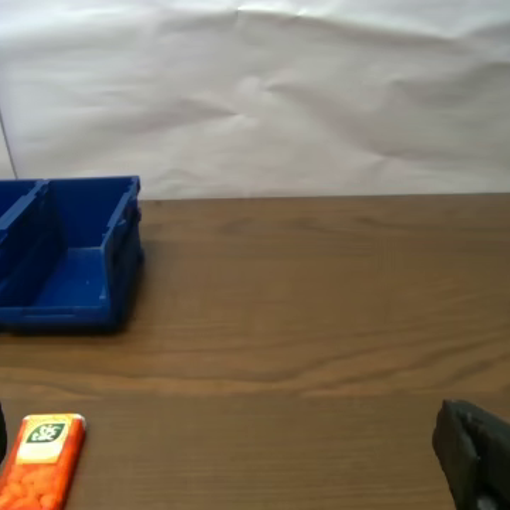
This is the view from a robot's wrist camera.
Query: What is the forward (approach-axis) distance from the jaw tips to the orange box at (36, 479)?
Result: 3.5 in ahead.
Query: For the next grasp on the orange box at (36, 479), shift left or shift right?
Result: Left, no doubt.
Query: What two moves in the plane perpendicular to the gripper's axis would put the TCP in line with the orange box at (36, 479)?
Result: Go 4.1 in to the left and 5.9 in down.
